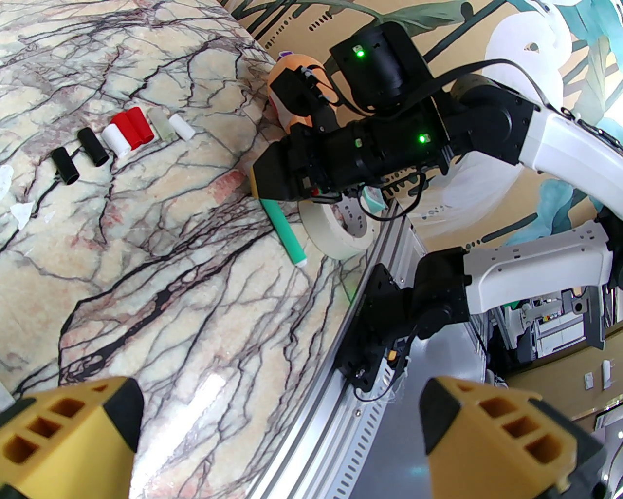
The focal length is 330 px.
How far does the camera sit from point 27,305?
166 millimetres

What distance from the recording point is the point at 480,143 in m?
0.205

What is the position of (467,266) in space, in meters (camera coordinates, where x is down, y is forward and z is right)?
(0.029, 0.316, 0.203)

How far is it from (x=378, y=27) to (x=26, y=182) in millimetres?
303

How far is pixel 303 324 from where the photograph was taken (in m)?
0.338

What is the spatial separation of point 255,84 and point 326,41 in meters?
0.202

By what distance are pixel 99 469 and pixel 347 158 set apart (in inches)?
10.78

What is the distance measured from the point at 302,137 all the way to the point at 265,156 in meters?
0.051

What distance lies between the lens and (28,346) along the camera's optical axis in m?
0.155

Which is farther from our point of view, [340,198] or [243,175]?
[243,175]

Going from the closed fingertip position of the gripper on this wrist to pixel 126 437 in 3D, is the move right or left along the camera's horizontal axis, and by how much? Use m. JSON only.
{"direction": "left", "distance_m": 0.043}

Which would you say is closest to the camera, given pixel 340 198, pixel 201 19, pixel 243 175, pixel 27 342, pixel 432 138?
pixel 27 342

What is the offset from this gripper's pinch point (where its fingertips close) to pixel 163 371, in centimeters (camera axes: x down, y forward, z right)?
(5.4, 12.9, -8.6)

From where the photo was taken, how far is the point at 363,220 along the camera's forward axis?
1.465 feet

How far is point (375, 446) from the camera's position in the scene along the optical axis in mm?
334

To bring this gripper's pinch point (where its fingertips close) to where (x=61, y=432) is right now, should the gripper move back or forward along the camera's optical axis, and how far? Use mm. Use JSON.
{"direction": "back", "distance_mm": 40}

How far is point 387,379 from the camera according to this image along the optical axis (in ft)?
1.307

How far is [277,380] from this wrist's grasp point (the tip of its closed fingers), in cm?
21.4

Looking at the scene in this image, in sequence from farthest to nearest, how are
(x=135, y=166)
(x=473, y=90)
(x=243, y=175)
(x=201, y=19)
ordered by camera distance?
1. (x=201, y=19)
2. (x=243, y=175)
3. (x=135, y=166)
4. (x=473, y=90)

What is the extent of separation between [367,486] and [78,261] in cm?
39.6

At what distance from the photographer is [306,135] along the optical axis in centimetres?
27.9

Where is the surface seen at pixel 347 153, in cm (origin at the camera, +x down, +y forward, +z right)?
(-7.4, 27.2, 5.5)

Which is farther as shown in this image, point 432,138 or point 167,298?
point 167,298

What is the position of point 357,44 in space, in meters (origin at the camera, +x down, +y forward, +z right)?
(-0.147, 0.207, 0.056)

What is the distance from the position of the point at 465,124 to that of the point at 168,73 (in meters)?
0.331

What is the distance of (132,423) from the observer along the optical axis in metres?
0.081

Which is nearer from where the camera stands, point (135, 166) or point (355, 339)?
point (135, 166)
